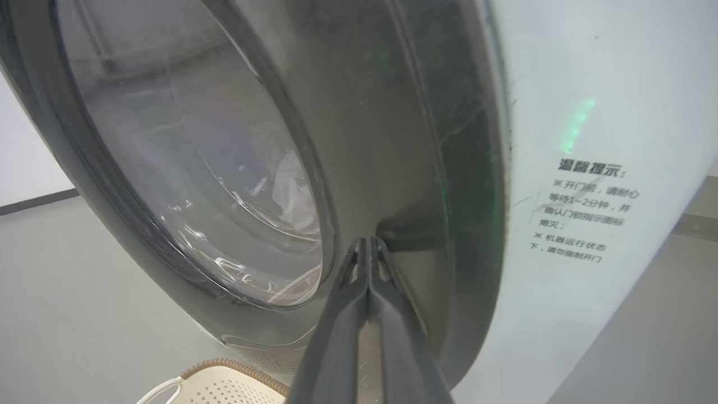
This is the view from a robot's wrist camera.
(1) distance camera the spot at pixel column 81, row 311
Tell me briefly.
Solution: Depth: 25.9 inches.
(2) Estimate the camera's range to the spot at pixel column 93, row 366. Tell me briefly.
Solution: Depth: 21.3 inches.
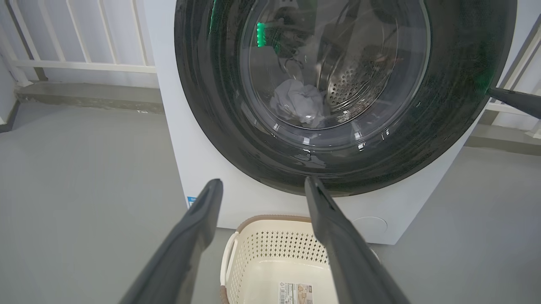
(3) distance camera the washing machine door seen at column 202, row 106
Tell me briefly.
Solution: Depth: 13.3 inches.
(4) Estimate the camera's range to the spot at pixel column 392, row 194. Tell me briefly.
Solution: Depth: 17.6 inches.
